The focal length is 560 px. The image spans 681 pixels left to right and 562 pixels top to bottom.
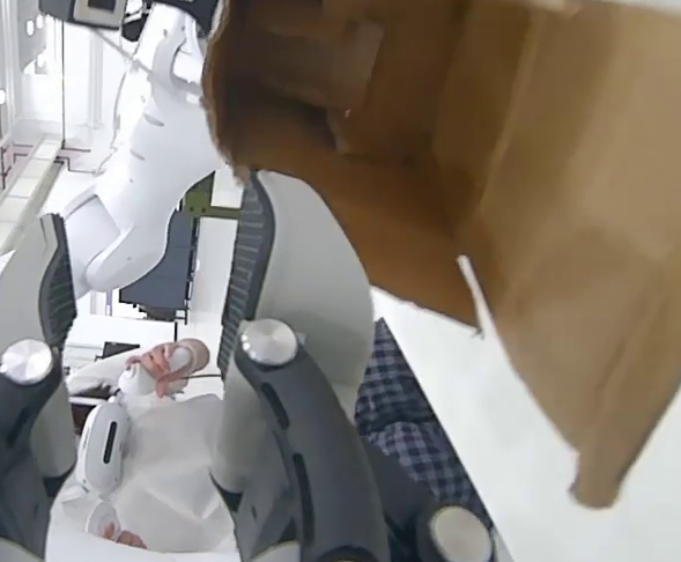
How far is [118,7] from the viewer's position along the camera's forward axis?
233mm

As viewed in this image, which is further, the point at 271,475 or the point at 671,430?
the point at 671,430

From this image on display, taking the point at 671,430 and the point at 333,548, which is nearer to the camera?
the point at 333,548

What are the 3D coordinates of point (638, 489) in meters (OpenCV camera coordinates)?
(0.138, 0.098, 0.308)

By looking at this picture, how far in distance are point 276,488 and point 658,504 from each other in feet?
0.900

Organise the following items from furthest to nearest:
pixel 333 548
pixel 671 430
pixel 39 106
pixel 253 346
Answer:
1. pixel 39 106
2. pixel 671 430
3. pixel 253 346
4. pixel 333 548

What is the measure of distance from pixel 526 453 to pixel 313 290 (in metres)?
0.329

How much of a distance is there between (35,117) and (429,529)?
6.837 meters

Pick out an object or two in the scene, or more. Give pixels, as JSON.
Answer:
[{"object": "carton", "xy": [621, 178]}]

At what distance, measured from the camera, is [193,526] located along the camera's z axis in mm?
994

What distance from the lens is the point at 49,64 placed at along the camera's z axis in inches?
210.93

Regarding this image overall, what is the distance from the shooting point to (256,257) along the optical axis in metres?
0.102

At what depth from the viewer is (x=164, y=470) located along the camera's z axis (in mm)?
997

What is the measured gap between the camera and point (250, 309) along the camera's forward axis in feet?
0.326

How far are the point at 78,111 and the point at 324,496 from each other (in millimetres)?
6537

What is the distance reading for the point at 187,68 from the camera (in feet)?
1.224

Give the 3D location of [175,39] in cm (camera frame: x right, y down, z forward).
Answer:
(-11.0, -16.9, 35.5)

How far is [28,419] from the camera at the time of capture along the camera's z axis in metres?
0.071
